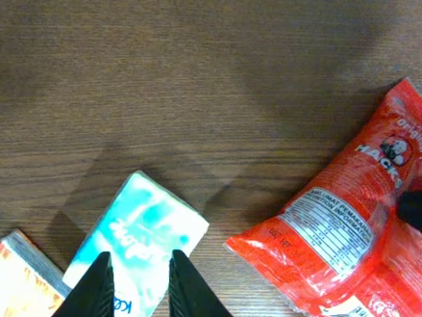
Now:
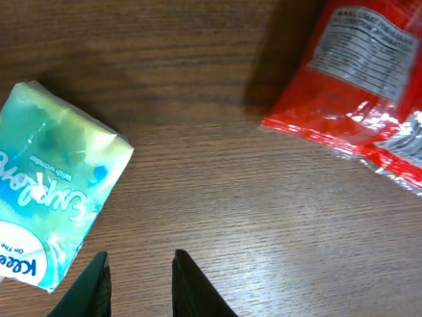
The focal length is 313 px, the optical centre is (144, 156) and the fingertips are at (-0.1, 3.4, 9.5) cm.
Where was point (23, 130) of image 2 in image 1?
[135, 205]
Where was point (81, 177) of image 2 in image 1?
[170, 242]
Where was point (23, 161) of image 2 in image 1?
[132, 226]
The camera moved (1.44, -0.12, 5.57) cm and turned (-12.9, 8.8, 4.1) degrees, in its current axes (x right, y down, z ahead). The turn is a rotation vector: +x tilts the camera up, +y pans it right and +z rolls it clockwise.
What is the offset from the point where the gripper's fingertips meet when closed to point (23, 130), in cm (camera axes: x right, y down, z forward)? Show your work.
Same point in image 1: (135, 205)
Lens distortion: small
Corrected for the turn = (135, 205) rotated by (12.9, -8.8, -4.1) degrees = (87, 136)
Parallax in x = 87 - 23 = 64 px
Pixels from centre = 87 - 144 = -57 px
Depth = (focal length · move right - pixels from centre · move ahead) / parallax = (313 · 1.44 - (-57) · 5.57) / 64 = (450.72 - (-317.49)) / 64 = 768.21 / 64 = 12.0 cm
Right of the camera = (x - centre x) · depth / focal length = (23 - 144) · 12.0 / 313 = -4.6 cm
Down from the camera = (y - centre y) · depth / focal length = (130 - 156) · 12.0 / 313 = -1.0 cm
Offset = (right, down, depth) - fingertips = (-4.6, -1.0, 12.0) - (-0.1, 3.4, 9.5) = (-4.5, -4.4, 2.5) cm
Would closing now pinch that exact spot? no
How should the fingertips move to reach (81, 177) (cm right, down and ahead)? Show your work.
Same point in image 1: (170, 242)
Lens distortion: small
Corrected for the turn = (170, 242) rotated by (12.9, -8.8, -4.1) degrees = (125, 169)
Parallax in x = 125 - 81 = 44 px
Pixels from centre = 125 - 144 = -19 px
Depth = (focal length · move right - pixels from centre · move ahead) / parallax = (313 · 1.44 - (-19) · 5.57) / 44 = (450.72 - (-105.83)) / 44 = 556.55 / 44 = 12.6 cm
Right of the camera = (x - centre x) · depth / focal length = (81 - 144) · 12.6 / 313 = -2.5 cm
Down from the camera = (y - centre y) · depth / focal length = (177 - 156) · 12.6 / 313 = 0.8 cm
Offset = (right, down, depth) - fingertips = (-2.5, 0.8, 12.6) - (-0.1, 3.4, 9.5) = (-2.4, -2.6, 3.1) cm
Would closing now pinch that exact spot? no
